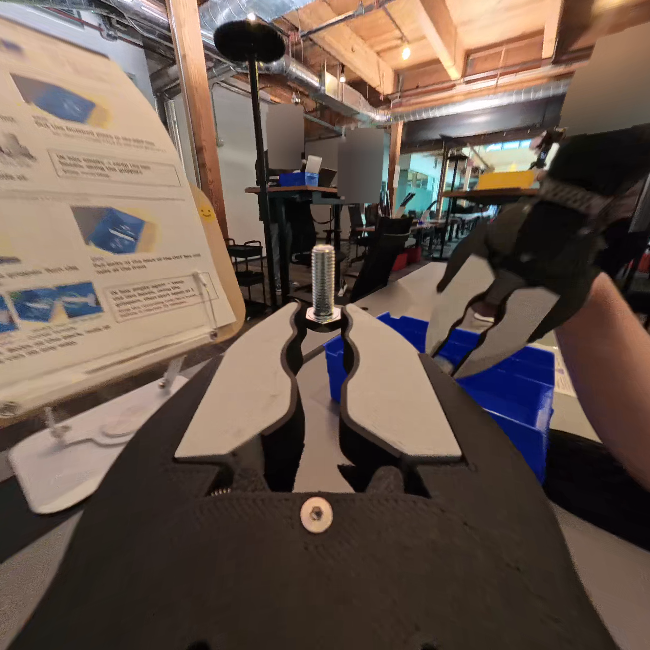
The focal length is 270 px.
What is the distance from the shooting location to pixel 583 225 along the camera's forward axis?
0.651ft

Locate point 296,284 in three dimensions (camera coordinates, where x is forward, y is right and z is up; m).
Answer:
(3.866, -0.401, 0.569)

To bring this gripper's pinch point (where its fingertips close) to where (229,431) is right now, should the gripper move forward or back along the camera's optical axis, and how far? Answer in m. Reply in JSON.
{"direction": "back", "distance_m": 0.075}

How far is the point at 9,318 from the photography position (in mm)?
244

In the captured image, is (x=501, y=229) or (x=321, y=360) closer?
(x=501, y=229)

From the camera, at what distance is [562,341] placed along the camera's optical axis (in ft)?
0.941

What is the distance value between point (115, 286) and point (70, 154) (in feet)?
0.472

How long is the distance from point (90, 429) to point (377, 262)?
113.9 centimetres

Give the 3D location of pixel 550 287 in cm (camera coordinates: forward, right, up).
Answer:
(19.8, 16.4, 2.7)

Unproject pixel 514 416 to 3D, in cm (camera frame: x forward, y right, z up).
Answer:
(42.4, 29.4, -14.2)

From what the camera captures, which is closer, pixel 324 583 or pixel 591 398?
pixel 324 583

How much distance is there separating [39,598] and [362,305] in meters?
0.952

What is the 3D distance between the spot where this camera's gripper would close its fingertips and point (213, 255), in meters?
0.322

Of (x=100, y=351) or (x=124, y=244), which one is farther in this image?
(x=124, y=244)

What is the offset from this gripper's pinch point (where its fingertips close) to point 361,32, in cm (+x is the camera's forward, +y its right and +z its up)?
(395.0, 55.2, 438.0)

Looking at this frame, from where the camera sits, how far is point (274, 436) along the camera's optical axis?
68mm

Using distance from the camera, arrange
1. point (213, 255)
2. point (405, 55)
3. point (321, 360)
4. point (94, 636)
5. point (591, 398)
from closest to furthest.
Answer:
point (94, 636)
point (591, 398)
point (213, 255)
point (321, 360)
point (405, 55)

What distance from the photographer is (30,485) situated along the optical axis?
12.16 inches

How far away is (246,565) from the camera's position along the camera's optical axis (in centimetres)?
4.4

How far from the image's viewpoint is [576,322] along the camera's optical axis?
0.268 metres

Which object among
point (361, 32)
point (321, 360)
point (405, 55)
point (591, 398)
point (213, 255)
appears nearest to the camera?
point (591, 398)

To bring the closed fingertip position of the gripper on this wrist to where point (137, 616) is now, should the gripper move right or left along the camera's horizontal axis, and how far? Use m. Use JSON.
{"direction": "left", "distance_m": 0.027}

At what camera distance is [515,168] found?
471.3 centimetres

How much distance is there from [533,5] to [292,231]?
4.451 m

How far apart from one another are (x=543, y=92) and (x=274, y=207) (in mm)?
4825

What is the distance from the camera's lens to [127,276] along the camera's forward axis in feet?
1.035
